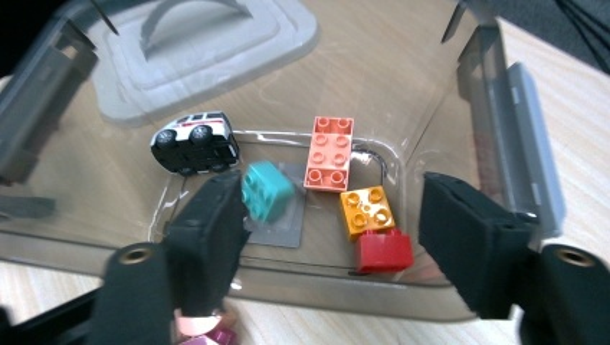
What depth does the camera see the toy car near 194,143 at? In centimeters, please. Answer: 23.3 centimeters
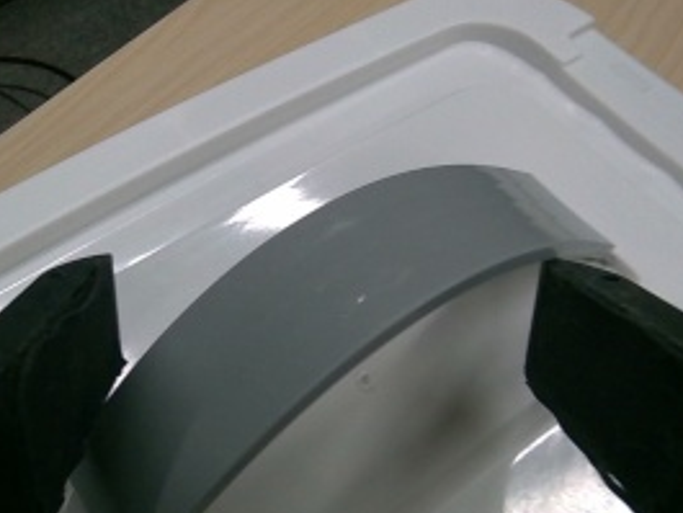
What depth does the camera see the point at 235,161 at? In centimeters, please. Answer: 30.5 centimeters
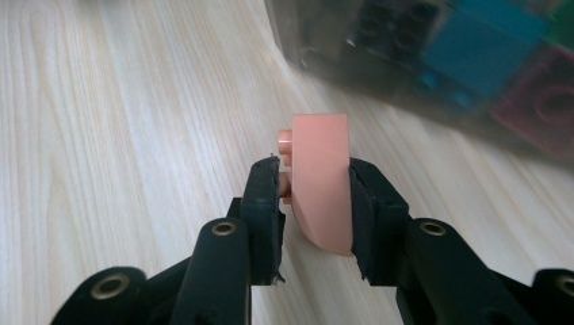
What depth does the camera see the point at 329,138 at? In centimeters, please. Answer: 9.5 centimeters
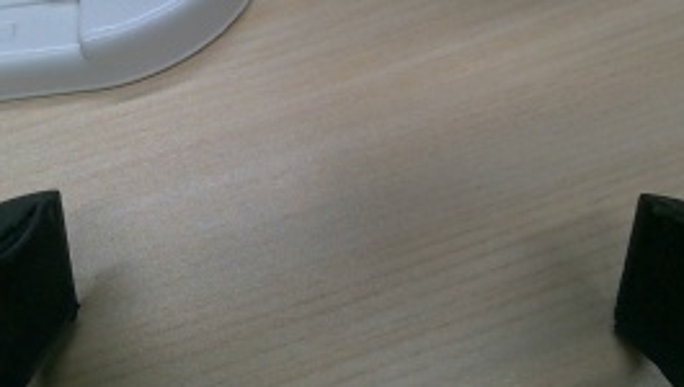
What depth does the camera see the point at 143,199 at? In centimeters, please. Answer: 10.6 centimeters
